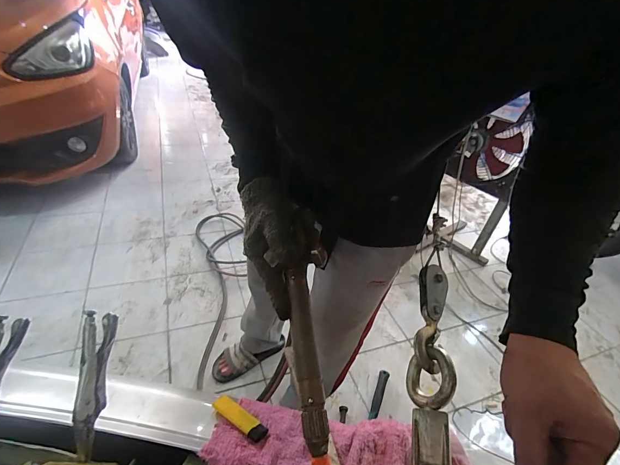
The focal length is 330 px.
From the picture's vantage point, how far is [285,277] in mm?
389

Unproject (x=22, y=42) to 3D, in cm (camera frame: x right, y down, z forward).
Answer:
(-155.8, -102.5, 187.8)

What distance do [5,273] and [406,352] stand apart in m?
1.888

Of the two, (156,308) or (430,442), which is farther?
(156,308)

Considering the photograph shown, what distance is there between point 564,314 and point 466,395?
1198 millimetres

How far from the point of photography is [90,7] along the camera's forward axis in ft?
7.206

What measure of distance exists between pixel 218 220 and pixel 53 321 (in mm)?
920

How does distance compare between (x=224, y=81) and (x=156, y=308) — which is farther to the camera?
(x=156, y=308)

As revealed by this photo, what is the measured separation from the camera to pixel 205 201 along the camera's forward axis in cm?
218.2

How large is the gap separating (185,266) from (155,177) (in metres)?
1.284

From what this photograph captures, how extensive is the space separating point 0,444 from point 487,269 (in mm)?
2026

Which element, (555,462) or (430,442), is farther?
(430,442)

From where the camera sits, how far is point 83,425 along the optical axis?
335mm

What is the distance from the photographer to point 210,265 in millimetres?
1647

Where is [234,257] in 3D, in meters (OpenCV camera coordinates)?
(-0.392, 0.131, 1.725)

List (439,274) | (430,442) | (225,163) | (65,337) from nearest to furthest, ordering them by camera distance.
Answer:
1. (430,442)
2. (439,274)
3. (65,337)
4. (225,163)

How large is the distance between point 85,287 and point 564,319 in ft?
5.664

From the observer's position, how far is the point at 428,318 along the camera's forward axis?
0.411 m

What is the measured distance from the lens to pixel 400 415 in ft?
3.598

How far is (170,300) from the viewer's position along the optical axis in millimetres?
1457

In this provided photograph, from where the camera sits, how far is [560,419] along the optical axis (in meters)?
0.244

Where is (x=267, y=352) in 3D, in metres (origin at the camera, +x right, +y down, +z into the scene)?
(-0.157, 0.450, 1.228)

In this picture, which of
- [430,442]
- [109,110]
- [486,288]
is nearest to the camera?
[430,442]
